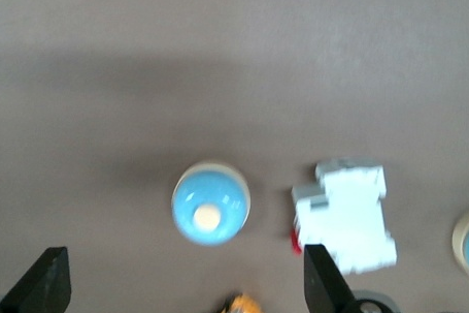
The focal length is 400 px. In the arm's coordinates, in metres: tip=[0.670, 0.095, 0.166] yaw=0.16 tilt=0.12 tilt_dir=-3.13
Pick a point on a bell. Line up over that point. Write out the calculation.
Bell: pixel (210, 204)
Going straight down, the gripper lands at: (221, 158)
Error right in the image ≈ -0.005 m
Error up in the image ≈ -0.026 m
Image right, in the arm's axes = (cos(yaw), sin(yaw)) = (cos(0.16), sin(0.16)) = (0.987, 0.159)
Image up, in the arm's axes = (-sin(yaw), cos(yaw)) = (-0.159, 0.987)
Move = error right * image right + error up * image up = -0.005 * (0.987, 0.159) + (-0.026) * (-0.159, 0.987) = (-0.001, -0.026) m
Target = tip + move = (0.670, 0.095) + (-0.001, -0.026) = (0.669, 0.069) m
Length of the move = sqrt((-0.001)^2 + (-0.026)^2) = 0.026 m
Lined up already (within 0.02 m)? 0.026 >= 0.02, so no
